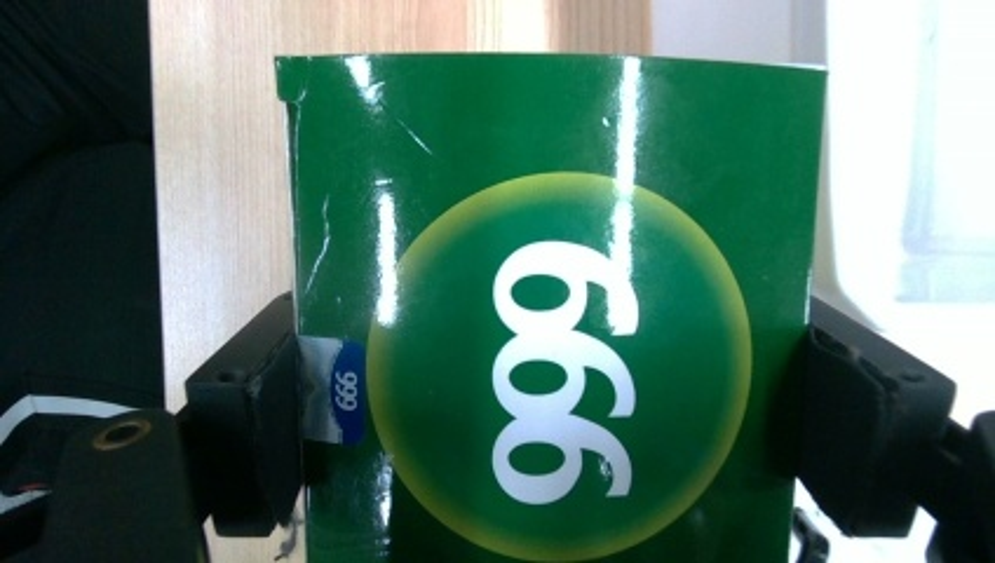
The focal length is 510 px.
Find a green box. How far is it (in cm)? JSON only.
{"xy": [554, 202], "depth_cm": 7.1}
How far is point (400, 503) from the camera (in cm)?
7.9
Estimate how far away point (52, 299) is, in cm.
31.9
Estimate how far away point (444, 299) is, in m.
0.073
